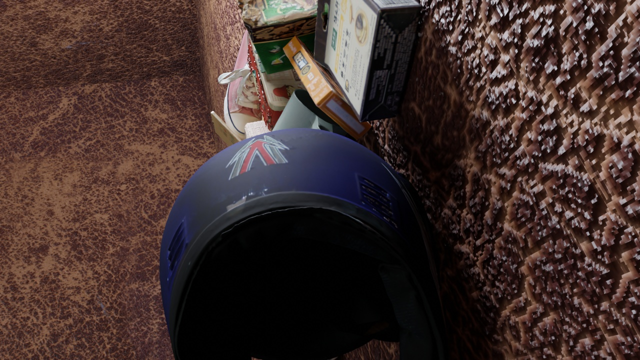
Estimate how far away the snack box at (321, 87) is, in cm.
55.5
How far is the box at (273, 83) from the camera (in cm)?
71.8
